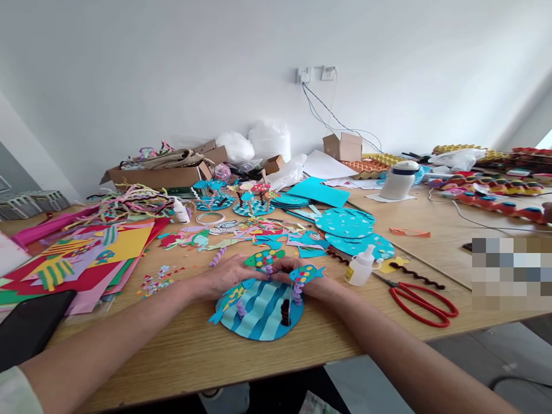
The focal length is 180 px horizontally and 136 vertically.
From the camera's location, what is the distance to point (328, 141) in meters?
1.21

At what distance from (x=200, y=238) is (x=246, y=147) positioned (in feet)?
2.56

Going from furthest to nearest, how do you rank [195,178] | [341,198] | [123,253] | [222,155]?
[222,155] → [341,198] → [195,178] → [123,253]

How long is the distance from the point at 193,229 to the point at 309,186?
51.4 centimetres

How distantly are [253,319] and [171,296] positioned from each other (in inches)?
4.83

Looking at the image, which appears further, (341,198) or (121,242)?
(341,198)

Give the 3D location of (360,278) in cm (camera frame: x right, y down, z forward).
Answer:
(14.3, 16.2, 33.3)

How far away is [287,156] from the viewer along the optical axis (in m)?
1.10

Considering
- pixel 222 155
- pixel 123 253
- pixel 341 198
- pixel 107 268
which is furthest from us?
pixel 222 155

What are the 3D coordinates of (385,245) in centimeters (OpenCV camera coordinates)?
(25.5, 11.9, 46.4)

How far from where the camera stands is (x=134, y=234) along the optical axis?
44.6cm

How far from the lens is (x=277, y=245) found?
1.463ft

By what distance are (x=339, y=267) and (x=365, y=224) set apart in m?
0.22

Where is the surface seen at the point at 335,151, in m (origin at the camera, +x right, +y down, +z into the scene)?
(0.369, -0.463, 1.191)

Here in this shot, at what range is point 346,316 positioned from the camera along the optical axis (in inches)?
9.97

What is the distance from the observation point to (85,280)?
0.31 meters

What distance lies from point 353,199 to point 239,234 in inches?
20.29

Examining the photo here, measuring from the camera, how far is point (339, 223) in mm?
542

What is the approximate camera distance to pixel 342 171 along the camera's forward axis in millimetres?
1056

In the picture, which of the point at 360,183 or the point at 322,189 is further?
the point at 360,183

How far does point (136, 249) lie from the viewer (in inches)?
15.42

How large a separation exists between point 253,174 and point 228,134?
33.7 centimetres

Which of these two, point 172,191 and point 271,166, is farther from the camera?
point 271,166
